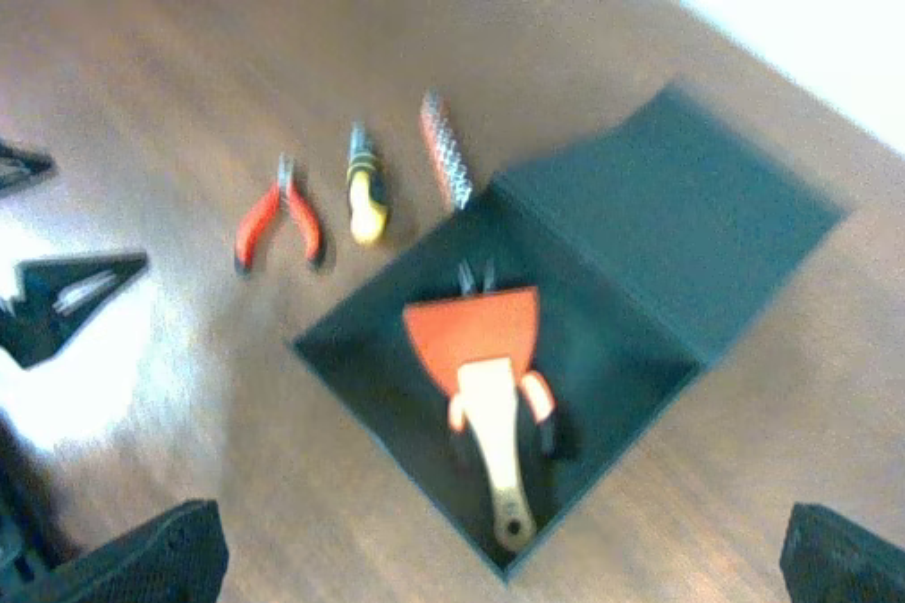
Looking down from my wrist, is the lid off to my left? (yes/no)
no

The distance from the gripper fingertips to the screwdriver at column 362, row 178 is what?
0.432 m

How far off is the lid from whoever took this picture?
0.482 m

